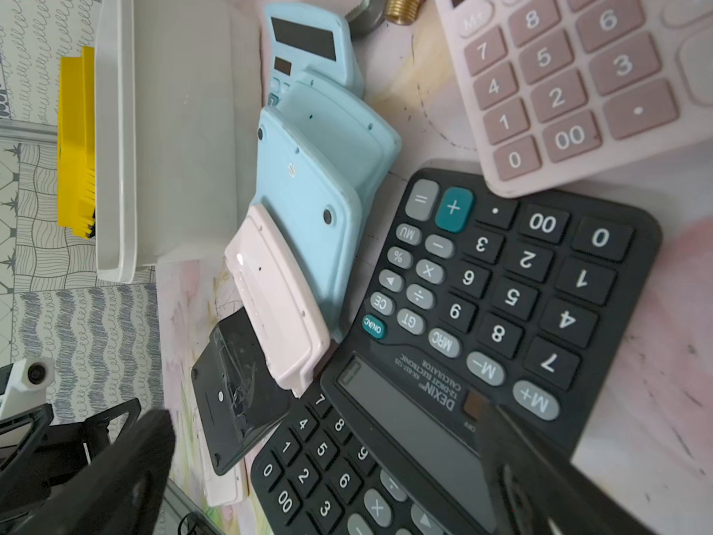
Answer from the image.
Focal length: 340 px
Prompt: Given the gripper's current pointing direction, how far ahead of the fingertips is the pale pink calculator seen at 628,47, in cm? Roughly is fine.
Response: 8 cm

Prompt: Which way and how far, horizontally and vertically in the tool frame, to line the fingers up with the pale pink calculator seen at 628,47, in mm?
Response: 115 mm right; 89 mm up

